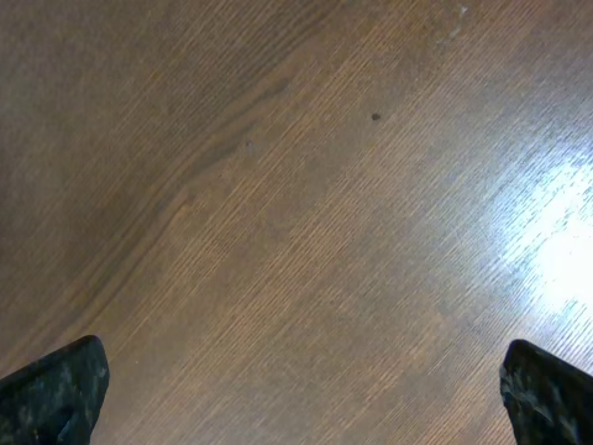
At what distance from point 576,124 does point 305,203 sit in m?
0.18

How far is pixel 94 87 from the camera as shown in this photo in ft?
0.88

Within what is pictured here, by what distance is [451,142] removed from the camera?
0.853 feet

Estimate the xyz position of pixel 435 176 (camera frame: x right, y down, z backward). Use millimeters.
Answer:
(92, -30, -262)

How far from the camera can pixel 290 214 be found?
267 mm

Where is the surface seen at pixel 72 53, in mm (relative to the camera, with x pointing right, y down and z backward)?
(-149, -112, -267)

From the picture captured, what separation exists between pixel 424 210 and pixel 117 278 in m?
0.21

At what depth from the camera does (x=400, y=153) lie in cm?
26.2

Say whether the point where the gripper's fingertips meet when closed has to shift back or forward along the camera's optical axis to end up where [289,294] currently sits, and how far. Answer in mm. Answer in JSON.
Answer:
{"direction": "forward", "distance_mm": 176}

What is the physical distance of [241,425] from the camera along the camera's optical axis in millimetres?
278

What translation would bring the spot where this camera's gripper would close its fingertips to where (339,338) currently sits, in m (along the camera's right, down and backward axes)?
(0.028, 0.044, -0.177)

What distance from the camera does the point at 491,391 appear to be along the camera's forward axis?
0.27 meters

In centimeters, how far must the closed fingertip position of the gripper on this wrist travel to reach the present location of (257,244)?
17.8

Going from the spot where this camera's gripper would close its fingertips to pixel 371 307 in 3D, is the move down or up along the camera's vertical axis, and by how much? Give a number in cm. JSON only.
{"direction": "down", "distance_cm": 2.2}

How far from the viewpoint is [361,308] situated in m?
0.27

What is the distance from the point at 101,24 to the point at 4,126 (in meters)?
0.10

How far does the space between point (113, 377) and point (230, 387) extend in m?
0.08

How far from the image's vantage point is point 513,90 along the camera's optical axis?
10.09 inches

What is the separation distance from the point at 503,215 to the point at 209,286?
20.2cm

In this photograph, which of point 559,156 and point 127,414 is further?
point 127,414

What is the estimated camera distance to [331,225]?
0.27 meters

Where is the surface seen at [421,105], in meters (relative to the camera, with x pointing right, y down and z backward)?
(0.082, -0.076, -0.259)

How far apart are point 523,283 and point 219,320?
0.21m
